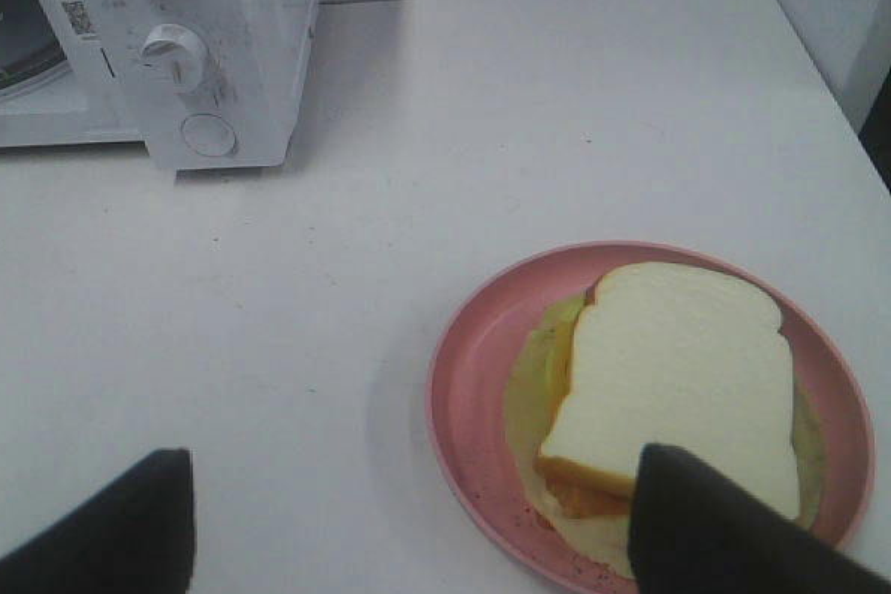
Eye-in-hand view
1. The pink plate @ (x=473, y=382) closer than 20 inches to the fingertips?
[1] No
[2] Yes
2
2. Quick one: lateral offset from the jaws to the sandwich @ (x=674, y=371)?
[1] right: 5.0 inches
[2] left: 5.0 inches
1
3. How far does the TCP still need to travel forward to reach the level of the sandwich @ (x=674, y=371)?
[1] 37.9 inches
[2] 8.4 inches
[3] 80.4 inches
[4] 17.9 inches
2
